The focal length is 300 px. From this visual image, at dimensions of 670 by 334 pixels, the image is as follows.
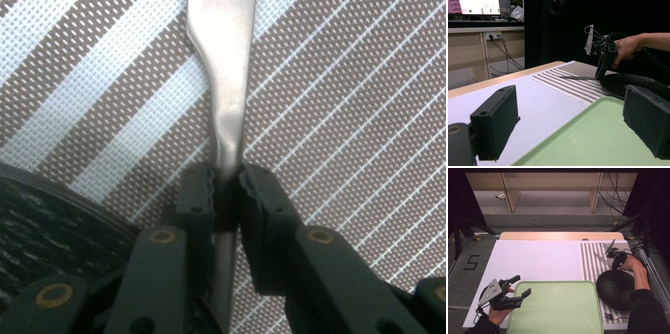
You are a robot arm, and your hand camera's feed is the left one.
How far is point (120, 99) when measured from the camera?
0.093 m

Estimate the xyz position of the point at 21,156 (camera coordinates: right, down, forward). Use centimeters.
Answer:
(-6.3, -0.3, 9.0)

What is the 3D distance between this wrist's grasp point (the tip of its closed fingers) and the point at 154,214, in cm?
2.7

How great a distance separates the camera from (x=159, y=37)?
0.092 meters

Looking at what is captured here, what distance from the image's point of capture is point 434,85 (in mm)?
120

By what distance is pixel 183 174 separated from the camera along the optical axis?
93 millimetres

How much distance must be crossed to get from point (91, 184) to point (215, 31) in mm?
61

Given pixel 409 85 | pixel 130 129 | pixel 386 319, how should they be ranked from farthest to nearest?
pixel 409 85, pixel 130 129, pixel 386 319

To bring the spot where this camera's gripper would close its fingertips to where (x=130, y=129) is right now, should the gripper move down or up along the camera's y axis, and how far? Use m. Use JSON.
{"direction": "up", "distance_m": 0.019}

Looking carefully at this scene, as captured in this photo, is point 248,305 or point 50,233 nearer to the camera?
point 50,233

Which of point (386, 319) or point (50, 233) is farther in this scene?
point (50, 233)

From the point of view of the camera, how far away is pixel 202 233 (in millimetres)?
70

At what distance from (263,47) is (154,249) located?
74mm

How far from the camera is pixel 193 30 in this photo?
0.262 feet

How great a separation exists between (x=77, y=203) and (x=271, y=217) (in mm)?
44

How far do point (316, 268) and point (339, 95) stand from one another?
0.074 m

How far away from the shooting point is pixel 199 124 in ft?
0.327

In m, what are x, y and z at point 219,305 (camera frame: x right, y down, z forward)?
(-0.001, 0.045, 0.098)

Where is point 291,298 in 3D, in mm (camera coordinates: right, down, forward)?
(16, 31, 72)

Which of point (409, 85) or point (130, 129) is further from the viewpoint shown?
point (409, 85)

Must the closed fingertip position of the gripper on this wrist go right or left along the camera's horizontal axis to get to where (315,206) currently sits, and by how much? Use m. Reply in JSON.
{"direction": "right", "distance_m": 0.036}

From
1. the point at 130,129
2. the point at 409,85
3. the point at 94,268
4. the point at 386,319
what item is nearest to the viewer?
the point at 386,319

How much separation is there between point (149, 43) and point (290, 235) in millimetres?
69

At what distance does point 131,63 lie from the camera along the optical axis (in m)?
0.092

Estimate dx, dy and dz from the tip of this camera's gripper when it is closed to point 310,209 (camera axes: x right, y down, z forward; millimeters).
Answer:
(34, 10, 8)

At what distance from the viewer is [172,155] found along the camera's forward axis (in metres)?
0.102
